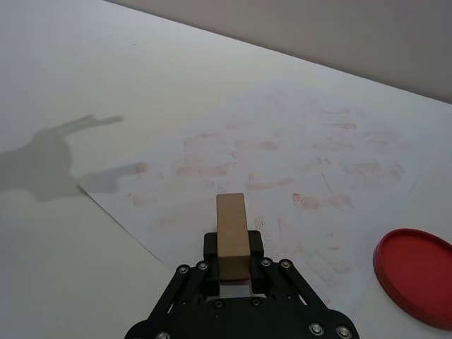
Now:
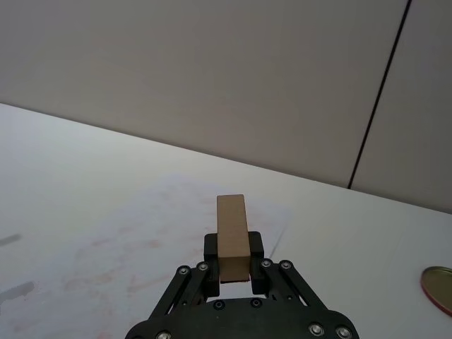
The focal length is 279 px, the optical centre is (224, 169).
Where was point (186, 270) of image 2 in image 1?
on the gripper
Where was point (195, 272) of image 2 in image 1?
on the gripper
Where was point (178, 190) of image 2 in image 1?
[287, 92]
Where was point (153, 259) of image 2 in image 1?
[270, 159]
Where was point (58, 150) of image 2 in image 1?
[147, 40]
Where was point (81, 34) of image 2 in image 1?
out of view
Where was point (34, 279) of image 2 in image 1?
[142, 159]
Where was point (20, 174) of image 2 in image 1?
[113, 58]
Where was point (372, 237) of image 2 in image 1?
out of view
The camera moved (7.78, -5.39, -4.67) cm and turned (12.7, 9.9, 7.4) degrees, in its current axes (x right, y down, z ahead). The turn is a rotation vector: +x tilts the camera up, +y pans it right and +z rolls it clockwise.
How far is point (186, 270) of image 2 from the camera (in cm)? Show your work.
Match in image 1: it moves with the camera, so can't triangulate
Depth ≈ 14.5 cm
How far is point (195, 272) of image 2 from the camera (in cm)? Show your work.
Match in image 1: it moves with the camera, so can't triangulate
Depth ≈ 14.4 cm
